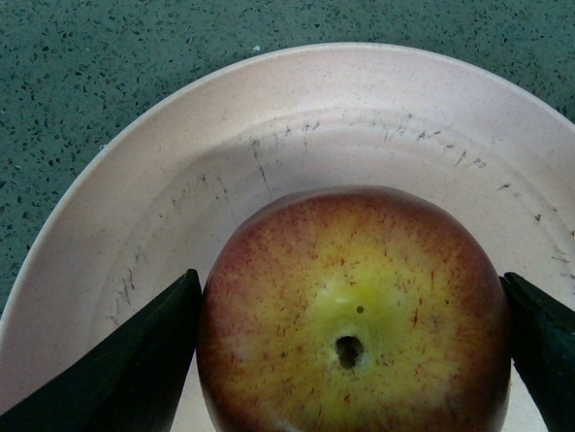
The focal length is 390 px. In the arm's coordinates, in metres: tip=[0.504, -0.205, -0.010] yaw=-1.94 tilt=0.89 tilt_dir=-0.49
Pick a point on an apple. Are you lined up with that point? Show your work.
Apple: at (356, 315)
Where the gripper would land if lowered straight down: (343, 286)
Offset right in the picture ≈ -0.005 m (as if seen from straight overhead; perspective puts the point's pixel right of the landing spot)
Offset up in the picture ≈ -0.009 m
Picture right, in the arm's axes = (cos(yaw), sin(yaw)) = (cos(-1.94), sin(-1.94)) = (-0.361, -0.933)
Picture up, in the arm's axes = (-sin(yaw), cos(yaw)) = (0.933, -0.361)
Move = offset right × picture right + offset up × picture up = -0.005 × (-0.361, -0.933) + (-0.009) × (0.933, -0.361) = (-0.007, 0.008) m
New position = tip + move = (0.504, -0.205) + (-0.007, 0.008) = (0.497, -0.197) m
Length of the move = √((-0.007)² + 0.008²) = 0.011 m
Lined up (within 0.02 m)? 0.011 < 0.02, so yes
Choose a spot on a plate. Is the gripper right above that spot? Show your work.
Plate: at (283, 121)
Where the gripper would land if lowered straight down: (343, 286)
Offset right in the picture ≈ -0.015 m
Offset up in the picture ≈ 0.067 m
Picture right, in the arm's axes = (cos(yaw), sin(yaw)) = (cos(-1.94), sin(-1.94)) = (-0.361, -0.933)
Picture up, in the arm's axes = (-sin(yaw), cos(yaw)) = (0.933, -0.361)
Move = offset right × picture right + offset up × picture up = -0.015 × (-0.361, -0.933) + 0.067 × (0.933, -0.361) = (0.068, -0.010) m
New position = tip + move = (0.504, -0.205) + (0.068, -0.010) = (0.572, -0.215) m
Length of the move = √(0.068² + (-0.010)²) = 0.069 m
Lined up (within 0.02 m)? 0.069 ≥ 0.02, so no
